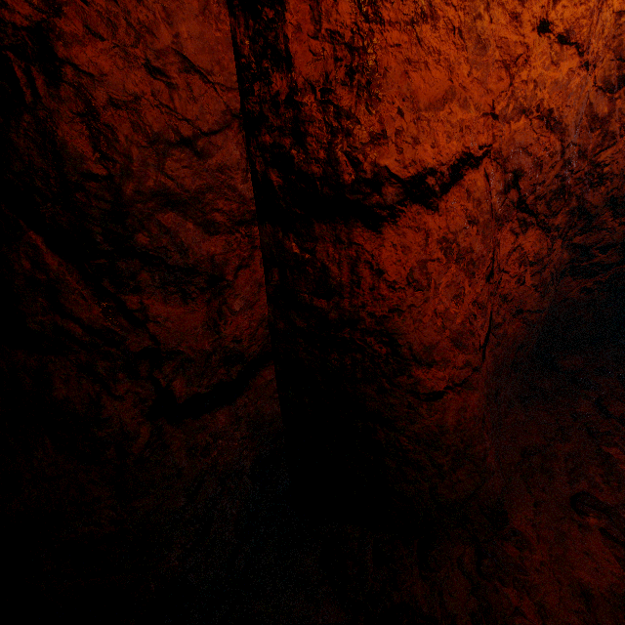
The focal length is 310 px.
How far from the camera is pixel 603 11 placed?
1809 millimetres

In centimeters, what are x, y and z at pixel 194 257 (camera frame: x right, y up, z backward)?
(-48, 22, -127)

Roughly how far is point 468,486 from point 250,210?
1836 millimetres

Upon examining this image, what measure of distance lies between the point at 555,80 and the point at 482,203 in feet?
2.70

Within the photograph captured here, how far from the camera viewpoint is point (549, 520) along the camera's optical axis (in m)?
1.74

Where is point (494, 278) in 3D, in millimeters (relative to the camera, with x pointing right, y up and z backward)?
(1269, 235, -2178)

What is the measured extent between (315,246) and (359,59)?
2.47 feet

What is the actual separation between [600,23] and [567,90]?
0.38 metres

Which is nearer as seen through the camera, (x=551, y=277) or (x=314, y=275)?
(x=314, y=275)

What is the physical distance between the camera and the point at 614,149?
238 cm

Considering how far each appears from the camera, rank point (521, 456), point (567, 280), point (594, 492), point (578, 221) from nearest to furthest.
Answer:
point (594, 492), point (521, 456), point (578, 221), point (567, 280)

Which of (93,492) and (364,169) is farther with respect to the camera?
(364,169)

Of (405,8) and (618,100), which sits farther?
(618,100)

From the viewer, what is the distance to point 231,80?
49.0 inches

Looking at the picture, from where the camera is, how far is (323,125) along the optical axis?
1285mm

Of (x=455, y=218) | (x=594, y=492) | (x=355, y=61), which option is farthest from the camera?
(x=594, y=492)

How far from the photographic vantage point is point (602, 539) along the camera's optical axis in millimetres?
1630

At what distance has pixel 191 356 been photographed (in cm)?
135

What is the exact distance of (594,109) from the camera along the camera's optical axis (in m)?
2.16

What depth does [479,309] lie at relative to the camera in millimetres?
2006

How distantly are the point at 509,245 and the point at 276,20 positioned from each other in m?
1.99

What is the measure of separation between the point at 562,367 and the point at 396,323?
252 cm

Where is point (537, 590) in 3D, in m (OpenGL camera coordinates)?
(1.04, -1.28, -1.44)
